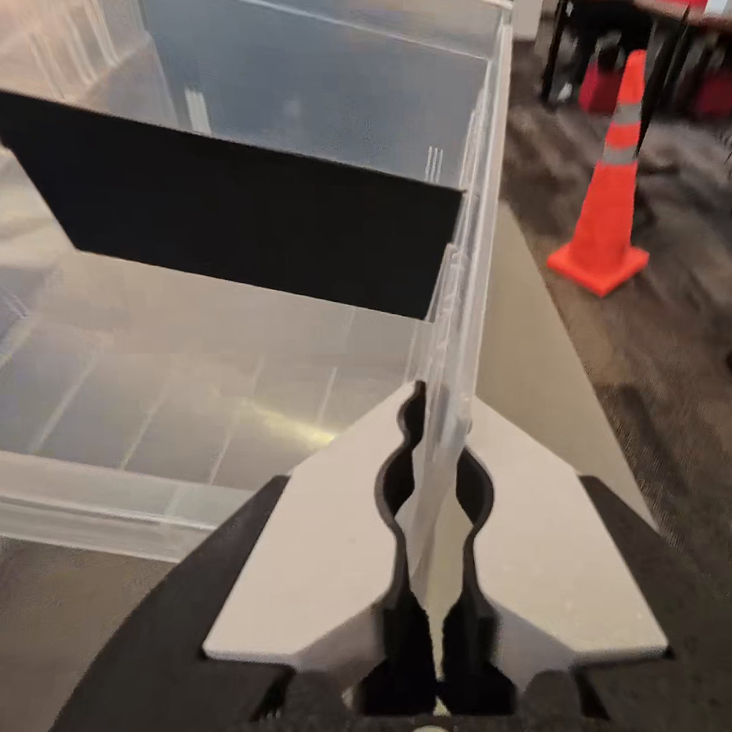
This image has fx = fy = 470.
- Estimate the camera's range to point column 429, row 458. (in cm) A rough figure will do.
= 13
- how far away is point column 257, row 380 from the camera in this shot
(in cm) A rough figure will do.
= 24
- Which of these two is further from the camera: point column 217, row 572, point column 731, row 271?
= point column 731, row 271
